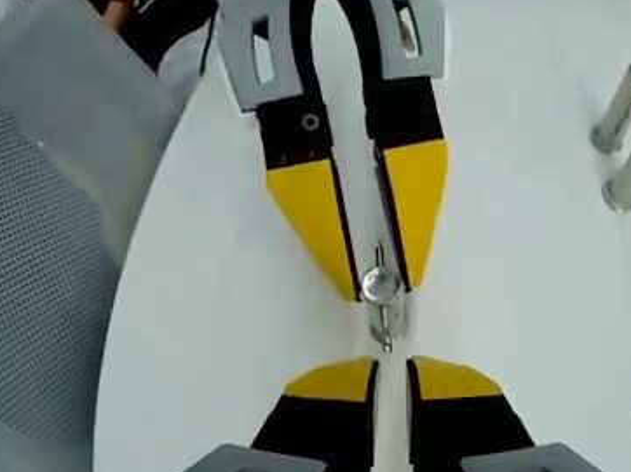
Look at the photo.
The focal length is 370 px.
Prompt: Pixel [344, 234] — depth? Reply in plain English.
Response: Around 0.113 m.

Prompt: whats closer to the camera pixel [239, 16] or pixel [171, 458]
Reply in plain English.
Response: The nearer one is pixel [239, 16].

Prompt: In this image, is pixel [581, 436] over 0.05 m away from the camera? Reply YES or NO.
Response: YES.

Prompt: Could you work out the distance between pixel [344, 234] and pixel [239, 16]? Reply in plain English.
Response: approx 0.083 m

